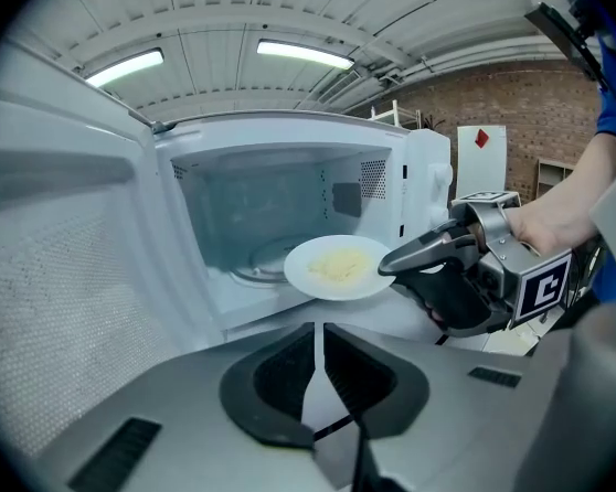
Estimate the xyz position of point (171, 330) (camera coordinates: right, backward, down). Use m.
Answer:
(-0.106, -0.101, 0.066)

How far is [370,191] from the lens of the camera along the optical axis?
0.929 ft

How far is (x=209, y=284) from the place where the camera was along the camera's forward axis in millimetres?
183

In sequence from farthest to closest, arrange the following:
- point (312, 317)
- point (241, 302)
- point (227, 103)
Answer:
point (227, 103)
point (312, 317)
point (241, 302)

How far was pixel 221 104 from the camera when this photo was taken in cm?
243.1

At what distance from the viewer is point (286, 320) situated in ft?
0.748

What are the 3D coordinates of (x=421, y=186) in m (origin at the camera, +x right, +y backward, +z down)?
(0.184, -0.230, -0.097)

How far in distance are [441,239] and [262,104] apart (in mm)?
4045

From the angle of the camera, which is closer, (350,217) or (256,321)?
(256,321)

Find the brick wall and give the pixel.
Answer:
(492, 100)

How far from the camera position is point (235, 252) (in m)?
0.346

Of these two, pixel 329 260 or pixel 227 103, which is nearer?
pixel 329 260

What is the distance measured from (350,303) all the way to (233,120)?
274 millimetres

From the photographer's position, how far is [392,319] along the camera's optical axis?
0.204m

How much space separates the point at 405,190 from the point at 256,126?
240 millimetres

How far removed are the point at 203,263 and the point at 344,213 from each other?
0.301 meters

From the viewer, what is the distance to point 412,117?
1.806 meters

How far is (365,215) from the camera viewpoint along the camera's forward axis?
1.023ft
